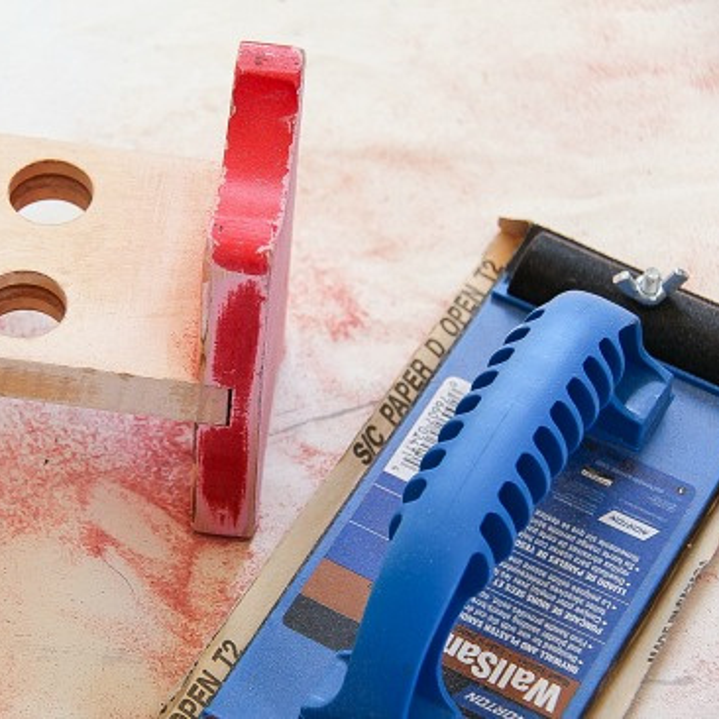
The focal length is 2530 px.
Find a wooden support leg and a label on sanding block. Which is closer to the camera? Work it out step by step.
Wooden support leg: pixel (248, 283), depth ≈ 60.6 cm
Label on sanding block: pixel (427, 429), depth ≈ 67.9 cm
Depths: 60.6 < 67.9
Closer to the camera: wooden support leg
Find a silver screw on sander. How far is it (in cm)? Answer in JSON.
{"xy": [649, 285], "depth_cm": 68.2}
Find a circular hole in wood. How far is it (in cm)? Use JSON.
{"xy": [22, 305], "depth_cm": 65.4}
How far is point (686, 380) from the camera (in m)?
0.683
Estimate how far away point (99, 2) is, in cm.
81.1
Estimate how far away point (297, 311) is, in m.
0.724
